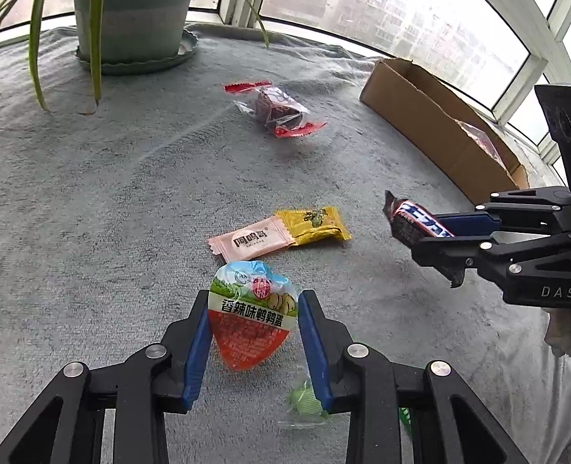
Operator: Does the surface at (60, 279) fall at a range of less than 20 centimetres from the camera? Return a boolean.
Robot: true
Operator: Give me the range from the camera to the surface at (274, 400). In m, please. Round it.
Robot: roughly 0.12 metres
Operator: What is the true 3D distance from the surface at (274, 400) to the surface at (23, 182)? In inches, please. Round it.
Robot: roughly 8 inches
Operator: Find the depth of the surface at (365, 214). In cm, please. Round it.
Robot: roughly 21 centimetres
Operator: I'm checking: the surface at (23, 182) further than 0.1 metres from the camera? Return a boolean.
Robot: true
